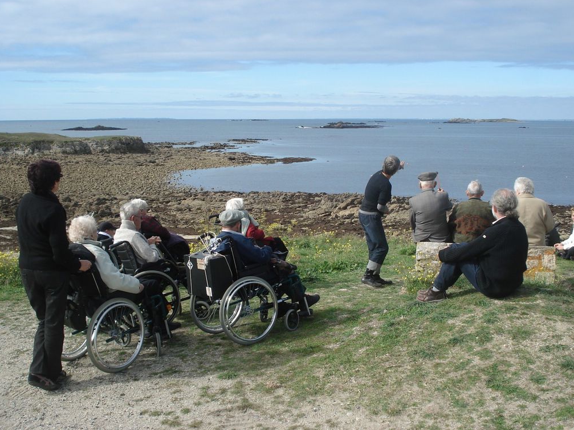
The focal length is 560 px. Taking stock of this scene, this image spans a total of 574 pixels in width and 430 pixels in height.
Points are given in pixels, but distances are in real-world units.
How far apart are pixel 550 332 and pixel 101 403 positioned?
4087 mm

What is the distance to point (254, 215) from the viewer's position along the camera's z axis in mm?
24391

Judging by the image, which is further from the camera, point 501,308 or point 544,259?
point 544,259

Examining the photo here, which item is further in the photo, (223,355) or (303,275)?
(303,275)

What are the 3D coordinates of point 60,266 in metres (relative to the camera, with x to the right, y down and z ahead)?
(-2.01, 0.45, 4.98)

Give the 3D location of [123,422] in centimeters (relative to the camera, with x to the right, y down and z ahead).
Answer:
(-131, 167, 452)

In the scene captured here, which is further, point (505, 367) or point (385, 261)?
point (385, 261)

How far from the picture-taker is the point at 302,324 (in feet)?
21.7

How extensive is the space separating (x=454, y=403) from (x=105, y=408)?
2877mm

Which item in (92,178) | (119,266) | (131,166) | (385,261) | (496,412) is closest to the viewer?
(496,412)

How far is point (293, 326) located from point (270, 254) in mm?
880

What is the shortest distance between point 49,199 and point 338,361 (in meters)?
3.02

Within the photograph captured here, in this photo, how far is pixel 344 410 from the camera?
4.49 metres

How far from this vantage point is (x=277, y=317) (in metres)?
6.64

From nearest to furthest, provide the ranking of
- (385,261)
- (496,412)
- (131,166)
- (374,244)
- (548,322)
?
(496,412) < (548,322) < (374,244) < (385,261) < (131,166)

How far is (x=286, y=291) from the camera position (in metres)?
6.51

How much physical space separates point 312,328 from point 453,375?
199cm

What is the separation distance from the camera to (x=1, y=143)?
165ft

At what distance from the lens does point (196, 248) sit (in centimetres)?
1105

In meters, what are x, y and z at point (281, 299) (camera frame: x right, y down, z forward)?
(-0.06, 0.98, 6.55)

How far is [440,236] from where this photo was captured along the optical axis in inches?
304

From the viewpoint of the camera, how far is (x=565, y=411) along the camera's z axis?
413 cm

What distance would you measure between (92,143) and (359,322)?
185ft
